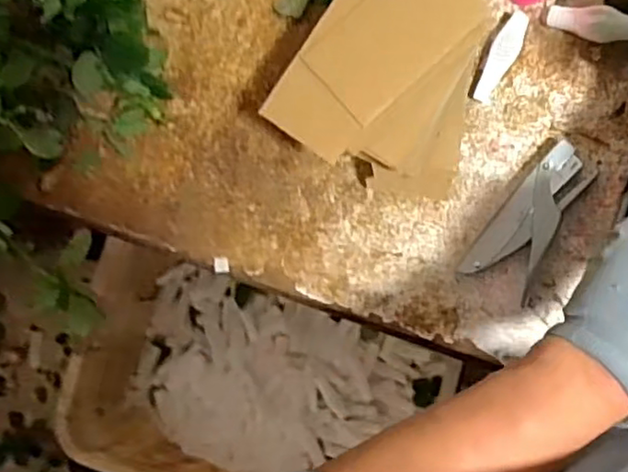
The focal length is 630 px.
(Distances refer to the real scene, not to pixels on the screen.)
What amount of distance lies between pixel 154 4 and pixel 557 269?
19.31 inches

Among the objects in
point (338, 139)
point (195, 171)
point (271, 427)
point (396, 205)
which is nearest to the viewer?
point (338, 139)

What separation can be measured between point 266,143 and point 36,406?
1.185 metres

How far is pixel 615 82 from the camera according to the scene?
21.32 inches

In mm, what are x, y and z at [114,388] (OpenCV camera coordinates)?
(-363, 288, 1327)

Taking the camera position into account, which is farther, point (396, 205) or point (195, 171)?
point (195, 171)

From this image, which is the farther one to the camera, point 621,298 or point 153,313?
point 153,313

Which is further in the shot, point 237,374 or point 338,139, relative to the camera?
point 237,374

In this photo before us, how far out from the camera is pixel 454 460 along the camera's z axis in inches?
13.38

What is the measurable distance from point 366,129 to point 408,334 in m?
0.207

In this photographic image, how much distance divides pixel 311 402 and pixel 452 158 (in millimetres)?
746

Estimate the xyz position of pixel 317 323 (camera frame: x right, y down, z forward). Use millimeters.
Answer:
(16, 157, 1183)

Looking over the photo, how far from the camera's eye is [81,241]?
0.738m

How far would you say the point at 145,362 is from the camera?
53.72 inches

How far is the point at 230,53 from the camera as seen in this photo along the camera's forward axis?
0.671 m

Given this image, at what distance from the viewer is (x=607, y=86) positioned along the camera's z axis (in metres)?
0.544

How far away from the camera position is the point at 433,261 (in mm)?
595

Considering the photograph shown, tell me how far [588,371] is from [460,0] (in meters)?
0.296

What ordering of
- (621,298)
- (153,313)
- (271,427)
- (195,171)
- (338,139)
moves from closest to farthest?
(621,298)
(338,139)
(195,171)
(271,427)
(153,313)

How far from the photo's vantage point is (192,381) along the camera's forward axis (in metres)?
1.270

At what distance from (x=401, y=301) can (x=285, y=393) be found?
2.122ft

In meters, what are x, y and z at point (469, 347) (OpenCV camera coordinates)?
(0.148, 0.104, 0.583)

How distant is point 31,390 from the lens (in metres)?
1.599
